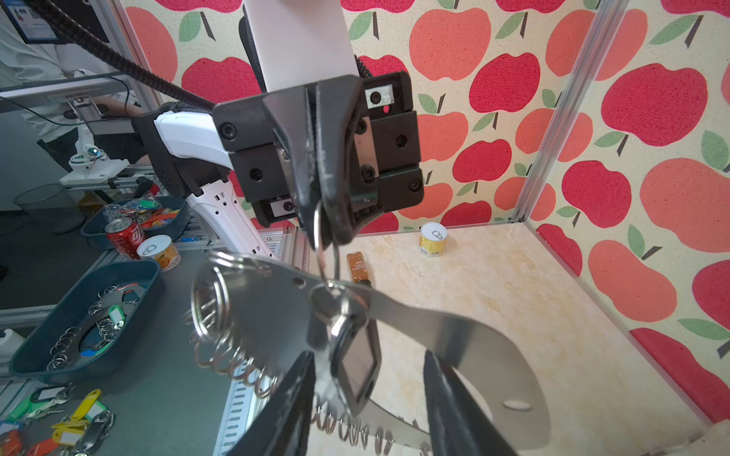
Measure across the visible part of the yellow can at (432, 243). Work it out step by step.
Physical size ~ 9.5 cm
Edges: (432, 257), (434, 222)
Size in the image = sqrt((434 - 432)**2 + (257 - 222)**2) = 35 px
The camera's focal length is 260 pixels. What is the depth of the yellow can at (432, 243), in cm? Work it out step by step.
Depth = focal length * physical size / size in the image = 260 * 9.5 / 35 = 70.6 cm
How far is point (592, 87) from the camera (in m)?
0.64
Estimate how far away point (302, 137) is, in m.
0.08
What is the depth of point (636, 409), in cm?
46.0
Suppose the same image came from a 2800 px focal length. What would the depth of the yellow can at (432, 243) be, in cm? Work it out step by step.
Depth = focal length * physical size / size in the image = 2800 * 9.5 / 35 = 760.0 cm
